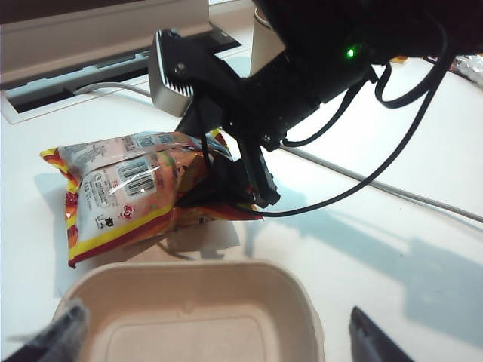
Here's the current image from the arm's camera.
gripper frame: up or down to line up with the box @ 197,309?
down

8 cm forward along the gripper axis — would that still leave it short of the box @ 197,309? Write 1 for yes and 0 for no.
1

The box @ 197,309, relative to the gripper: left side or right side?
left

